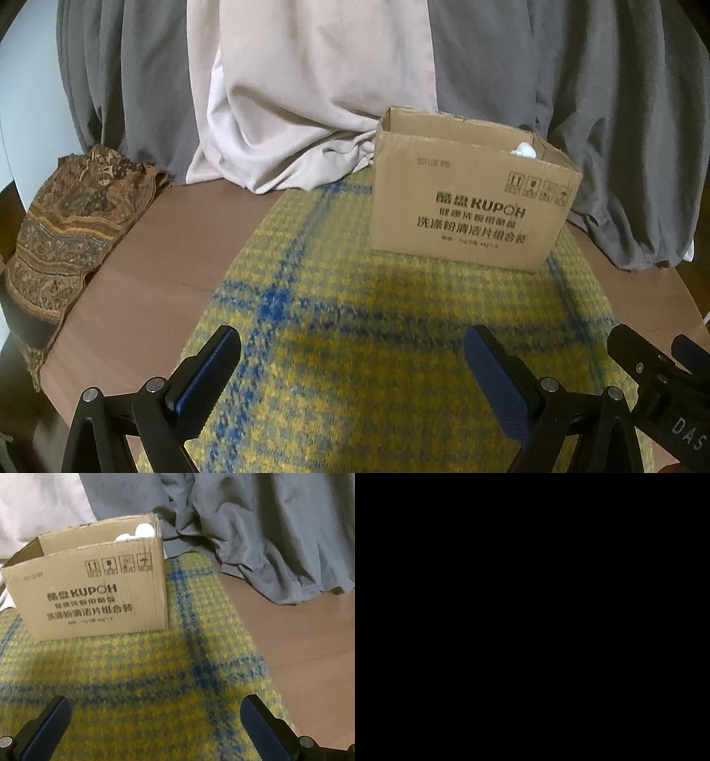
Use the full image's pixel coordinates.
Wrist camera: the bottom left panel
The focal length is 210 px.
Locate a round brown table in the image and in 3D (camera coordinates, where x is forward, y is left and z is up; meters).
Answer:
(325, 648), at (0.302, -0.257, -0.046)

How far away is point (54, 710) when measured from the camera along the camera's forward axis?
0.258 feet

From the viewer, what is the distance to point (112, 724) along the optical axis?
211 mm

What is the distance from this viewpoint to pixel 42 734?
0.06 m

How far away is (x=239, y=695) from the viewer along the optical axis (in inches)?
9.39

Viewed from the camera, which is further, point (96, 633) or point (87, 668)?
point (96, 633)

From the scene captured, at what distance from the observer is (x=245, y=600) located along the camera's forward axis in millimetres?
405

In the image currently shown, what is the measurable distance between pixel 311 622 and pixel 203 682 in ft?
0.85

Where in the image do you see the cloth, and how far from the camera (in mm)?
(135, 692), 245 mm

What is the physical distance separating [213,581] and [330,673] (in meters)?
0.29

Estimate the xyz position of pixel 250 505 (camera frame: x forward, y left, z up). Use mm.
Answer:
(441, -178, 267)

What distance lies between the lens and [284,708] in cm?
21.9

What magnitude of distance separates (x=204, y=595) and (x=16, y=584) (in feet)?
1.06

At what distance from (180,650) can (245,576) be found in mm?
253

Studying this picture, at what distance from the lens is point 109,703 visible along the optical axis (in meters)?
0.23

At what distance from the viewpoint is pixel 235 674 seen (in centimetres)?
26.3

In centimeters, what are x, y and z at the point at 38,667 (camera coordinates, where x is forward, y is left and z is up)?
(27.2, 21.3, -7.5)

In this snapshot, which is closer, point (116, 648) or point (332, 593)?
point (116, 648)

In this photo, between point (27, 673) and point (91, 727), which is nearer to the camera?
point (91, 727)
